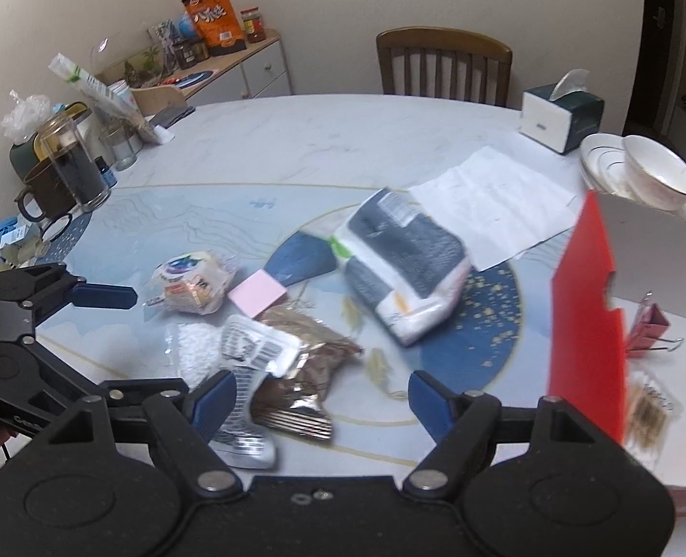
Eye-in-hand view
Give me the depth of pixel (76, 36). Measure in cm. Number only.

59.4

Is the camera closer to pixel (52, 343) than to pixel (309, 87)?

yes

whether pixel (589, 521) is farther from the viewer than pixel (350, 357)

no

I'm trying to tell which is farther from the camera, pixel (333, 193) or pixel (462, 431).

pixel (333, 193)

